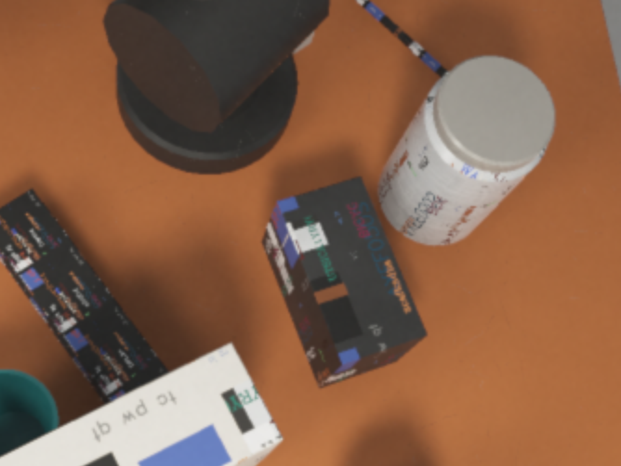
**Question:** So how far away from us is the jar at pixel (465, 149) in this picture? (in cm)
**Answer:** 65.7 centimeters

**Question:** what depth is the surface at (183, 383) at
(in cm)
**Answer:** 50.9 centimeters

**Question:** I need to know if the surface at (335, 264) is closer than 100 centimeters to the camera. (yes/no)
**Answer:** yes

**Question:** The surface at (335, 362) — depth? (in cm)
**Answer:** 67.3 centimeters

